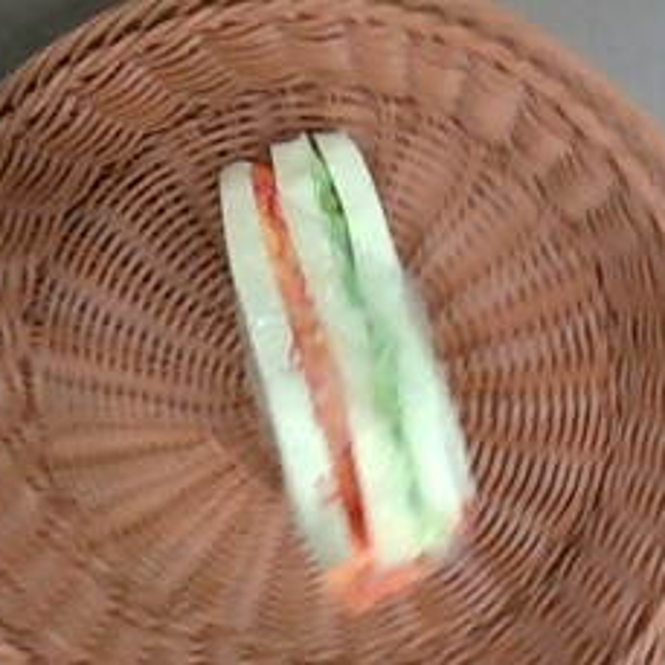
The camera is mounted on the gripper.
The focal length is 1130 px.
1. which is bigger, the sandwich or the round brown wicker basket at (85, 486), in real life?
The round brown wicker basket.
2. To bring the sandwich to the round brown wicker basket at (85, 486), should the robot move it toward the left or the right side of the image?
Left.
